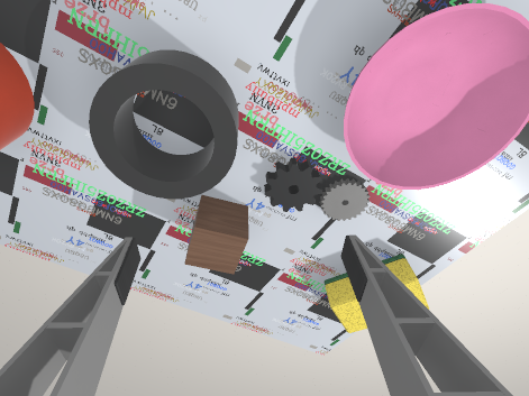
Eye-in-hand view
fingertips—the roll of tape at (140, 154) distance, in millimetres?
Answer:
roughly 159 mm
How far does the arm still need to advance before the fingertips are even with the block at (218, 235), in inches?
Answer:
roughly 4.1 in
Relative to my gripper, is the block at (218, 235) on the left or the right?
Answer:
left
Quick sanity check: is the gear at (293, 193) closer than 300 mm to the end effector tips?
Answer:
yes
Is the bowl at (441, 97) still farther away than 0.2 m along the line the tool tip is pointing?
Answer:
no
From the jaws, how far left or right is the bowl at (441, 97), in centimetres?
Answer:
17.0 cm right
